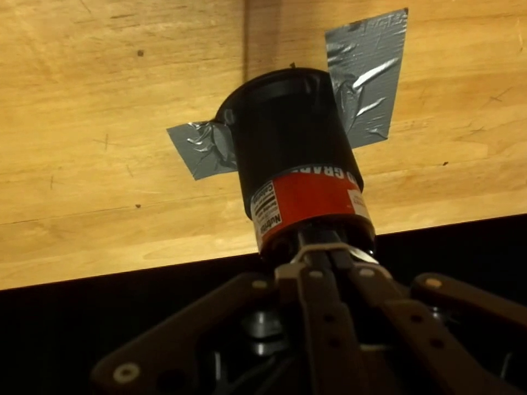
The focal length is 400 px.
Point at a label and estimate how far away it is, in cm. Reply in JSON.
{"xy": [314, 192], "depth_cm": 21.8}
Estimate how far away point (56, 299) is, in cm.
72.2
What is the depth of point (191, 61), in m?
0.240
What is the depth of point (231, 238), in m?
0.459
